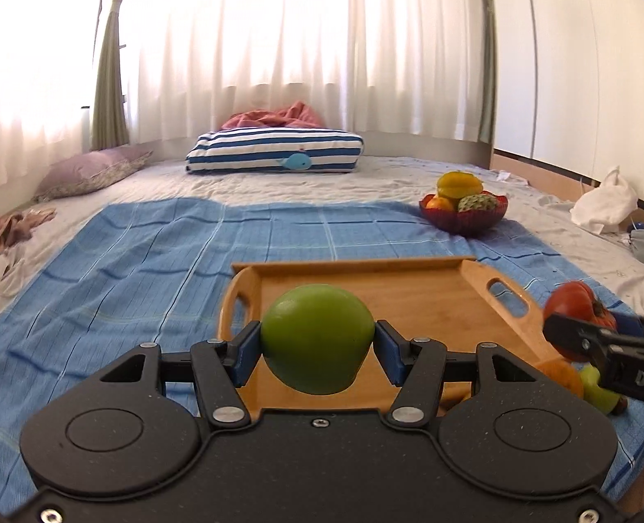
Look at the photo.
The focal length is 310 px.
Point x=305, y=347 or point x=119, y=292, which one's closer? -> Pretty sure it's point x=305, y=347.
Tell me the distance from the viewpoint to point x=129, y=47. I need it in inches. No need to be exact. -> I'd estimate 46 in.
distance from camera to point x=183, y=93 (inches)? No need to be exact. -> It's roughly 55 in from the lens.
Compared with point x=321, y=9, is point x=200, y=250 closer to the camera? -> Yep.
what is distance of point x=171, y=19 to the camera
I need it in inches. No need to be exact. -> It's 45 in away.
